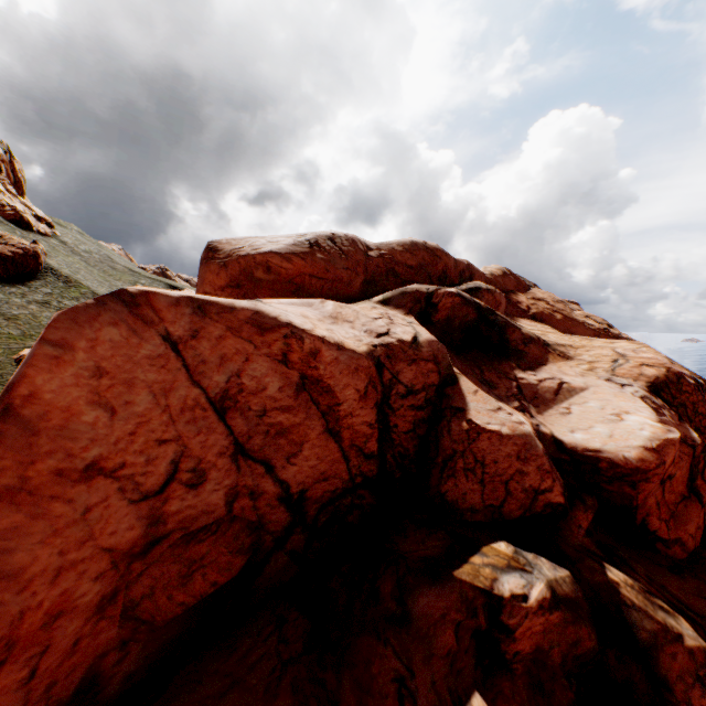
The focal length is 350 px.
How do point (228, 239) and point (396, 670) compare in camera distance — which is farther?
point (228, 239)

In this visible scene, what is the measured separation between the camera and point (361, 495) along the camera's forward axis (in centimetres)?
1576

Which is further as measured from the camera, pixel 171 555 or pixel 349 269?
pixel 349 269

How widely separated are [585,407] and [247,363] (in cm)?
1651

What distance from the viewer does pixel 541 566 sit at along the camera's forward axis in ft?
37.6

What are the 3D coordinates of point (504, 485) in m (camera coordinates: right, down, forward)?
(6.12, 5.37, 14.25)

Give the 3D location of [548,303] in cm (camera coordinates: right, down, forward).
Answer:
(1903, -477, 3431)

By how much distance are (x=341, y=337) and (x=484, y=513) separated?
9.42 m

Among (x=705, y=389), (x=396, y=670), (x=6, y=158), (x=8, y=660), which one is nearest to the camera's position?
(x=8, y=660)

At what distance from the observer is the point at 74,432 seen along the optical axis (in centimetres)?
958

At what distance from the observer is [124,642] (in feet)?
32.3

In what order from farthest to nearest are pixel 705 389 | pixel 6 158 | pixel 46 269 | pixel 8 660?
pixel 6 158, pixel 46 269, pixel 705 389, pixel 8 660

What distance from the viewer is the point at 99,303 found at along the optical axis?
1076 centimetres

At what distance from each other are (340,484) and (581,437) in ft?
36.5

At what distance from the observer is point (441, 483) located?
14906 millimetres

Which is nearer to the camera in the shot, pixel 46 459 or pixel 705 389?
pixel 46 459

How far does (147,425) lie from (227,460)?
3013 mm

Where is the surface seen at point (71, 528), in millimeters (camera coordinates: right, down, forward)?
(-7379, 4607, 9242)

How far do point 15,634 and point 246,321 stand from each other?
10.2m

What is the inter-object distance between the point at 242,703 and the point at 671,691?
12.6 m

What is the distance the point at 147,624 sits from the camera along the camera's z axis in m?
10.2

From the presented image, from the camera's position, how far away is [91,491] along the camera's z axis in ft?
31.9

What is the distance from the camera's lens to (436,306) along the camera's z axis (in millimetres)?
21641
